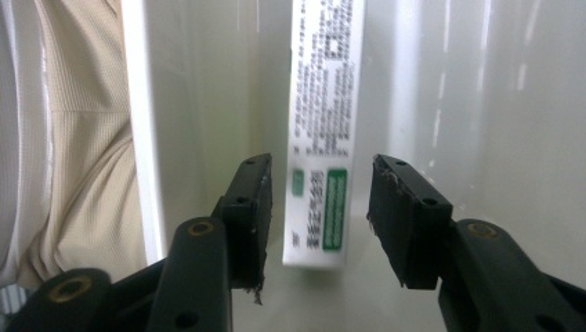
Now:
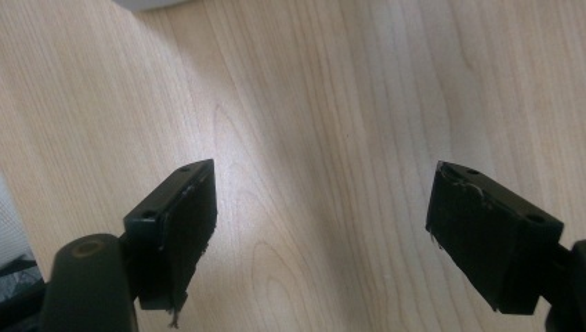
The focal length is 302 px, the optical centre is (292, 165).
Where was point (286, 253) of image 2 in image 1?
out of view
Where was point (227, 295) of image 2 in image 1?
out of view
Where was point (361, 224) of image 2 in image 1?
out of view
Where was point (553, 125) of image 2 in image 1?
out of view
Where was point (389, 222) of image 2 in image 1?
out of view
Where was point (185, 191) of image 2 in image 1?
on the gripper
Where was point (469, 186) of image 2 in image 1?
on the gripper
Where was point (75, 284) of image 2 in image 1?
on the gripper
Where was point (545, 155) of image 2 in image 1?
out of view
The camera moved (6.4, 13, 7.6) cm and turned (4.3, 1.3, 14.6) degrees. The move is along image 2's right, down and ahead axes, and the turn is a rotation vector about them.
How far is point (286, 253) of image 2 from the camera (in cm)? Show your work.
In image 1: out of view, so can't triangulate
Depth by eye ≈ 16.5 cm
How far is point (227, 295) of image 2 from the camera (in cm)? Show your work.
In image 1: out of view, so can't triangulate
Depth by eye ≈ 16.9 cm
